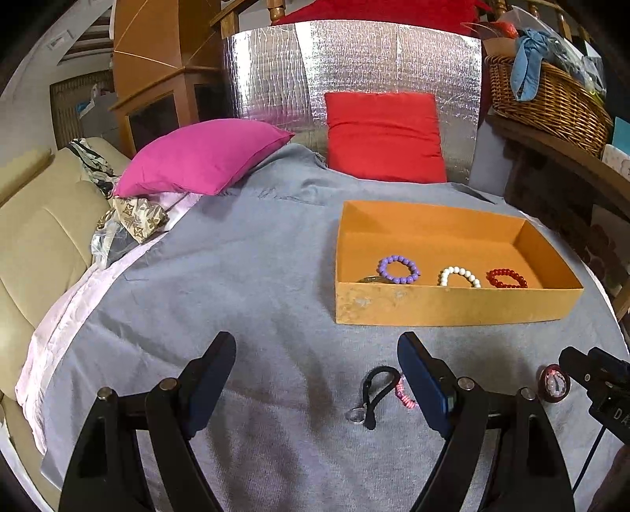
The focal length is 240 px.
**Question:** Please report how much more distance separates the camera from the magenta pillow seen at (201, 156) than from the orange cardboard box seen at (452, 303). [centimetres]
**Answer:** It's 17.9 centimeters farther away.

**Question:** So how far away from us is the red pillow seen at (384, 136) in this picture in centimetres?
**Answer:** 67.8 centimeters, roughly.

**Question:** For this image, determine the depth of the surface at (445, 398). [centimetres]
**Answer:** That's 6.4 centimeters.

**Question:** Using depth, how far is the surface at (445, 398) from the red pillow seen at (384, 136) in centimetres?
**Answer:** ~80.1 centimeters

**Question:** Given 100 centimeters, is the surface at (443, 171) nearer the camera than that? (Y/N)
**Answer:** Y.

